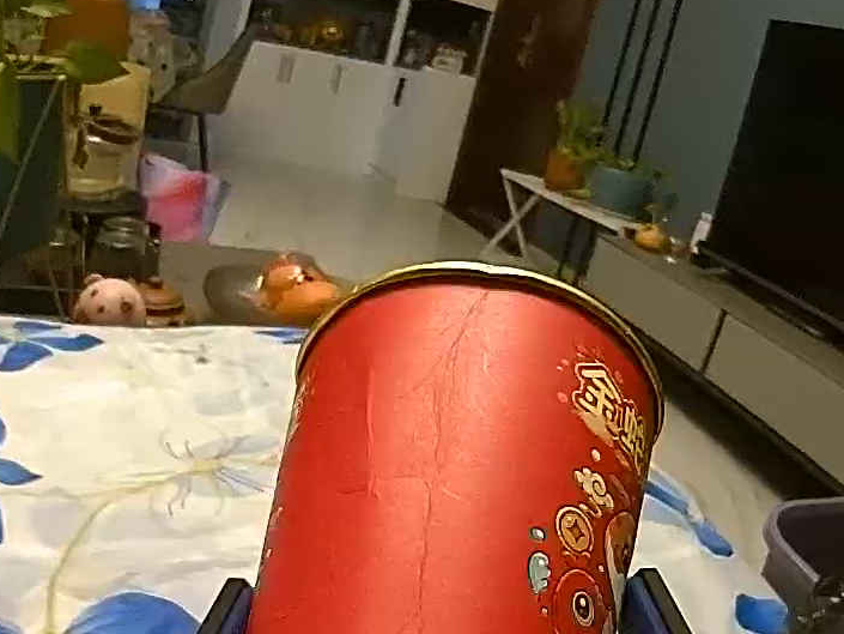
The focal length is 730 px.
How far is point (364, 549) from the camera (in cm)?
9.7
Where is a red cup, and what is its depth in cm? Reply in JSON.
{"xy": [474, 411], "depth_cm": 10.9}
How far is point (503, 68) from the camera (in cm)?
402.7
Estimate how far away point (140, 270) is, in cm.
81.9
